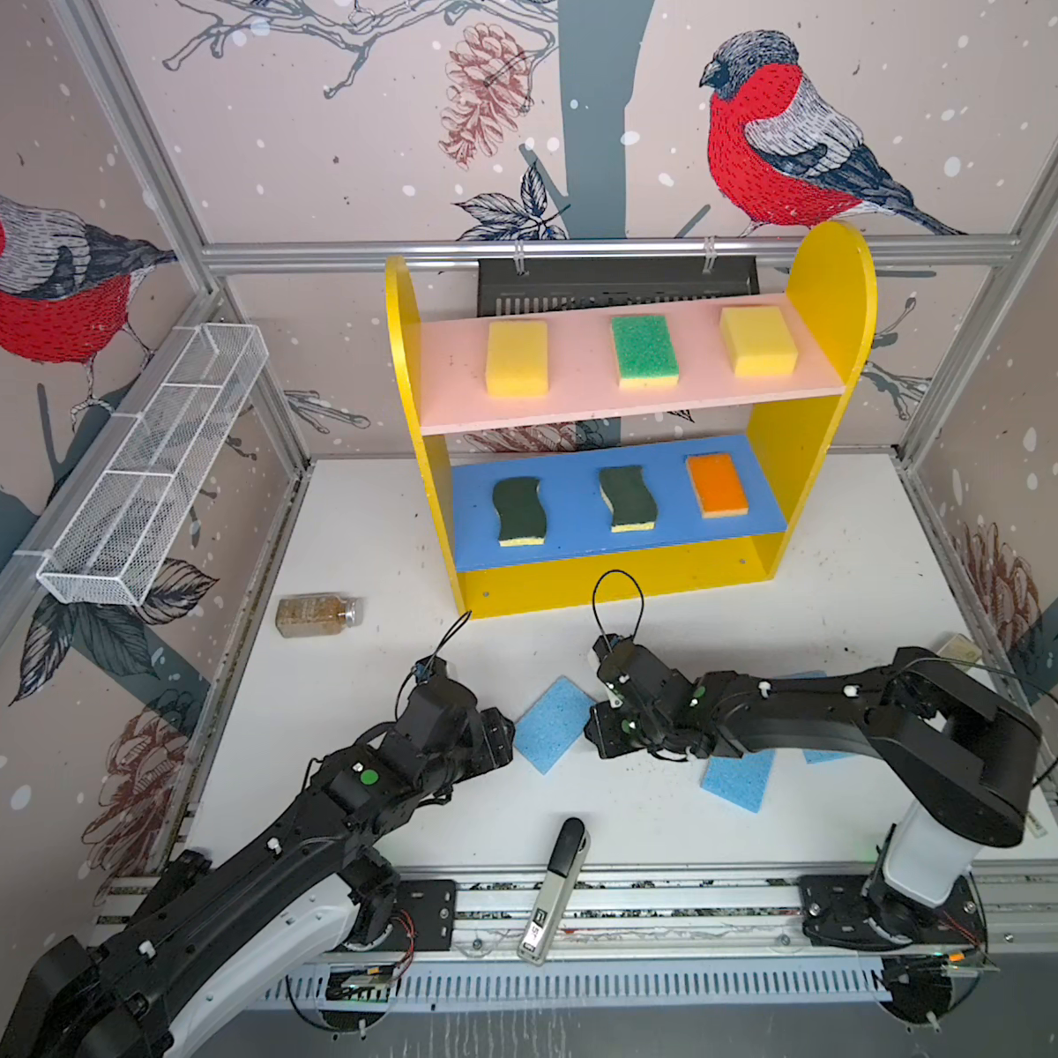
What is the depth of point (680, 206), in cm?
93.0
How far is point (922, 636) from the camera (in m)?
0.98
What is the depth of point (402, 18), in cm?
76.4
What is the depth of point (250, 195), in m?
0.90
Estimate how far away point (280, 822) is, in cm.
53.6
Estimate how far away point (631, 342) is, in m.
0.76
